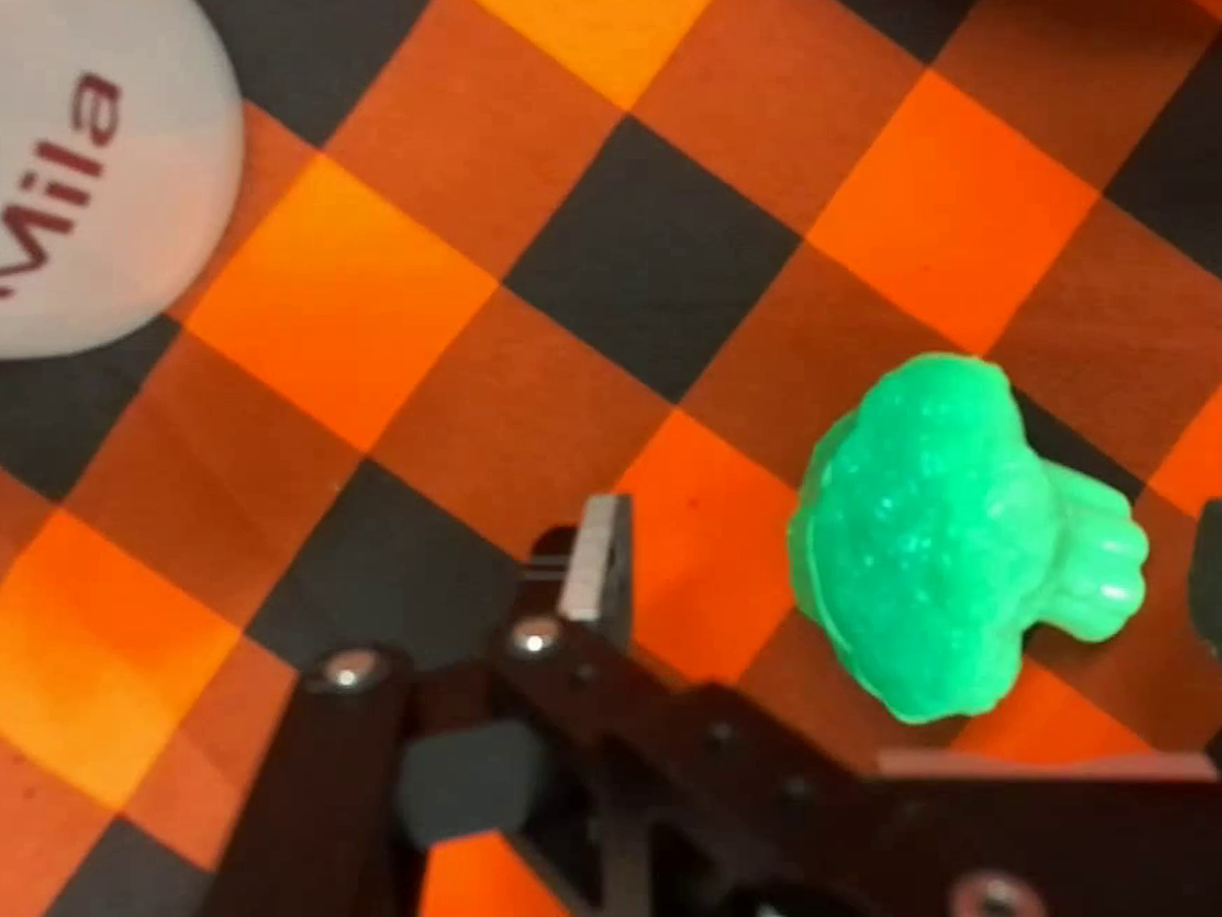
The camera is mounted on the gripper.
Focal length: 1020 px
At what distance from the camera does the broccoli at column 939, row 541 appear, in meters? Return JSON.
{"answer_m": 0.157}

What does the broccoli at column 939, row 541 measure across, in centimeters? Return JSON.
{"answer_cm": 4.9}

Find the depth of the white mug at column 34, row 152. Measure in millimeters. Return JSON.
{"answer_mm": 135}

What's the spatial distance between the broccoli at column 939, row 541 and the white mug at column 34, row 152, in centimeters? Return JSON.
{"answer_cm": 13.7}

